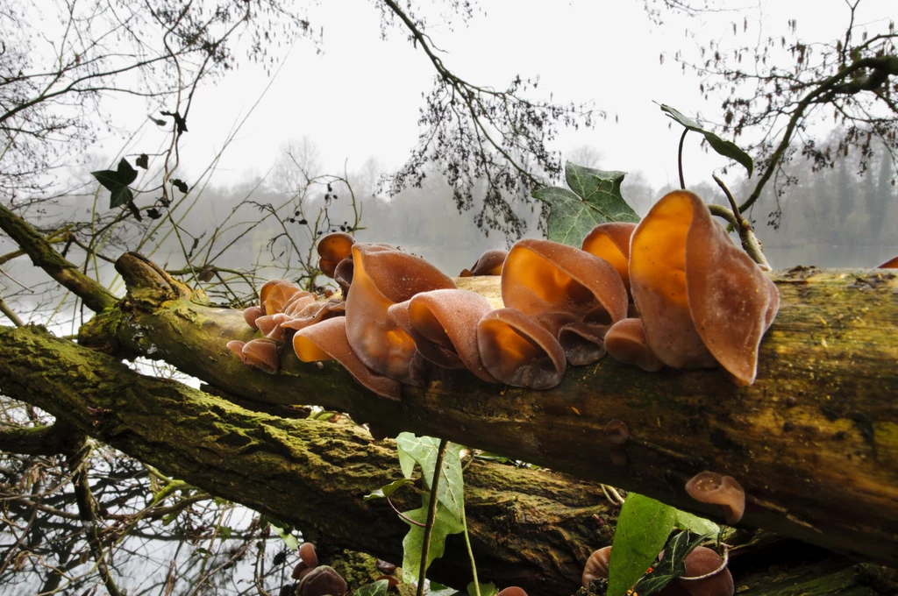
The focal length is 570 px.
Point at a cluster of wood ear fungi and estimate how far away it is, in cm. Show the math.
Position in the image: (538, 312)
Edge pixels: (228, 344), (776, 290)
Span in pixels = √((776 - 228)² + (344 - 290)²) = 551 px
Actual span ≈ 20.0 cm
Distance = focal length × actual span / span in pixels = 570 × 20.0 / 551 = 20.7 cm
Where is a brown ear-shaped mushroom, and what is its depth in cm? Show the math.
Position in the image: (698, 289)
Edge pixels: (655, 205), (744, 382)
Span in pixels = √((744 - 655)² + (382 - 205)²) = 198 px
Actual span ≈ 6.0 cm
Distance = focal length × actual span / span in pixels = 570 × 6.0 / 198 = 17.3 cm
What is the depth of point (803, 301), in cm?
19.4
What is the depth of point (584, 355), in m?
0.21
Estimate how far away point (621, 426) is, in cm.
20.2
